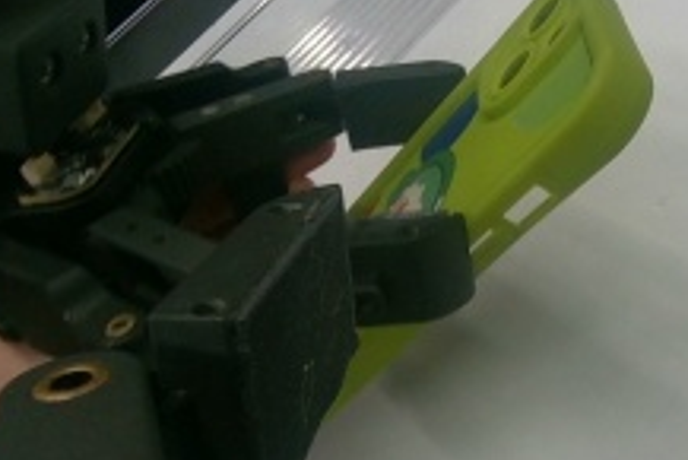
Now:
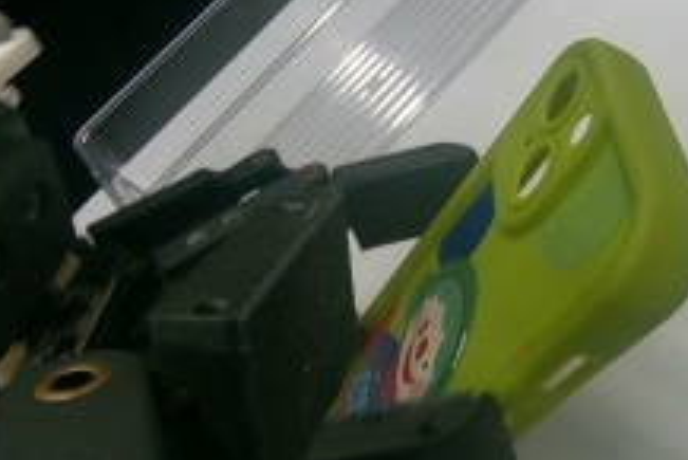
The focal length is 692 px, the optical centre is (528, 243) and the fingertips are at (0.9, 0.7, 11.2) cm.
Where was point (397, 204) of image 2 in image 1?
[391, 109]
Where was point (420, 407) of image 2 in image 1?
[402, 220]
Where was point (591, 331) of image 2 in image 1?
[550, 162]
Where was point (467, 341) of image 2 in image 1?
[442, 202]
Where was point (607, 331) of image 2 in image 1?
[563, 163]
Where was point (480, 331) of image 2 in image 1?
[453, 192]
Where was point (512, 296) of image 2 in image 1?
[484, 161]
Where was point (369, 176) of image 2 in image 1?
[369, 78]
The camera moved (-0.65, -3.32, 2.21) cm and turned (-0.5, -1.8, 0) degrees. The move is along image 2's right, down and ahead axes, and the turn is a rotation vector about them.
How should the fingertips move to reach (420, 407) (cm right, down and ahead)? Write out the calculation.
Same point in image 1: (402, 220)
Lens distortion: small
With the camera's turn undone = (402, 220) rotated by (0.5, 1.8, 0) degrees = (424, 214)
Disparity in y = 214 - 407 = -193 px
Pixels from centre = 214 - 243 = -29 px
Depth = (focal length * move down - pixels from centre * move ahead) / disparity = (692 * (-3.32) - (-29) * 2.21) / (-193) = (-2297.44 - (-64.09)) / (-193) = -2233.35 / (-193) = 11.6 cm
Right of the camera = (x - centre x) * depth / focal length = (420 - 528) * 11.6 / 692 = -1.8 cm
Down from the camera = (y - centre y) * depth / focal length = (407 - 243) * 11.6 / 692 = 2.7 cm
From the fingertips = (right, down, depth) - fingertips = (-1.8, 2.7, 11.6) - (0.9, 0.7, 11.2) = (-2.7, 2.0, 0.4) cm
Would closing now pinch that exact spot? no
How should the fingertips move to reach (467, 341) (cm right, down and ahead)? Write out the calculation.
Same point in image 1: (442, 202)
Lens distortion: small
With the camera's turn undone = (442, 202) rotated by (0.5, 1.8, 0) degrees = (464, 196)
Disparity in y = 196 - 341 = -145 px
Pixels from centre = 196 - 243 = -47 px
Depth = (focal length * move down - pixels from centre * move ahead) / disparity = (692 * (-3.32) - (-47) * 2.21) / (-145) = (-2297.44 - (-103.87)) / (-145) = -2193.57 / (-145) = 15.1 cm
Right of the camera = (x - centre x) * depth / focal length = (467 - 528) * 15.1 / 692 = -1.3 cm
Down from the camera = (y - centre y) * depth / focal length = (341 - 243) * 15.1 / 692 = 2.1 cm
From the fingertips = (right, down, depth) - fingertips = (-1.3, 2.1, 15.1) - (0.9, 0.7, 11.2) = (-2.2, 1.4, 3.9) cm
Would closing now pinch that exact spot? no
